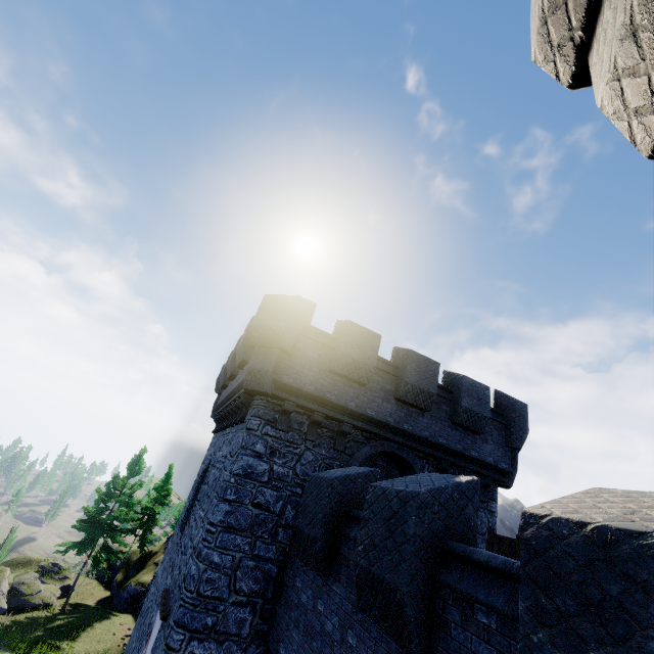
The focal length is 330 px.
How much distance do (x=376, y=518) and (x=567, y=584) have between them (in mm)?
2973

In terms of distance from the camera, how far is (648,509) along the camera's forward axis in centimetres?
288

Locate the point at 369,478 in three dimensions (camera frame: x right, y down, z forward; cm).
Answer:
(99, 355, 766)

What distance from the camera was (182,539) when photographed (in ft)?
39.0

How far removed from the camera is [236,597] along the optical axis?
806 cm

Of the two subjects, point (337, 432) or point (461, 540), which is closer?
point (461, 540)

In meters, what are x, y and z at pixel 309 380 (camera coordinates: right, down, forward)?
(-0.56, 1.67, 10.18)

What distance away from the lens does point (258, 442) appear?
9.43 m

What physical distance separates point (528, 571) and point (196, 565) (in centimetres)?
812

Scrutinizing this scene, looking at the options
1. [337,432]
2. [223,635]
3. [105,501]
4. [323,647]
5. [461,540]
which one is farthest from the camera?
[105,501]

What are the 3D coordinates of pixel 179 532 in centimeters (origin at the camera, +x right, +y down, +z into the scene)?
(-608, 848, 1346)

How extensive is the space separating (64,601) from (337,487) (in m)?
37.5

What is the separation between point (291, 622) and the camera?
7.22 meters

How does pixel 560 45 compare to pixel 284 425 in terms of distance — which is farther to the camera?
pixel 284 425

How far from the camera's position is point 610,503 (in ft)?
10.4

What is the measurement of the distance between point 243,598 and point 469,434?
8760mm

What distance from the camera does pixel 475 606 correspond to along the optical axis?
382cm

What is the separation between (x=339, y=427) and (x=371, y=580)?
564 centimetres

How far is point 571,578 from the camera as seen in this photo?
2.70m

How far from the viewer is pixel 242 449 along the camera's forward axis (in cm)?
932

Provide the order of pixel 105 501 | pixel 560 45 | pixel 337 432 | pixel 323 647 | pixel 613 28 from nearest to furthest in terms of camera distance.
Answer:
pixel 613 28
pixel 560 45
pixel 323 647
pixel 337 432
pixel 105 501

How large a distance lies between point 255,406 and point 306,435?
1.78 meters

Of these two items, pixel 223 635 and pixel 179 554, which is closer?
pixel 223 635
